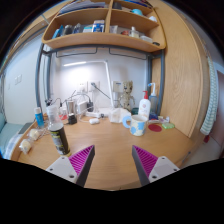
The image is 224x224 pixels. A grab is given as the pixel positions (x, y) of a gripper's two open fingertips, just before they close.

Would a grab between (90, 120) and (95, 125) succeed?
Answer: Yes

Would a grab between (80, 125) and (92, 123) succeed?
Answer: No

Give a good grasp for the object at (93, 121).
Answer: [[88, 122], [99, 120]]

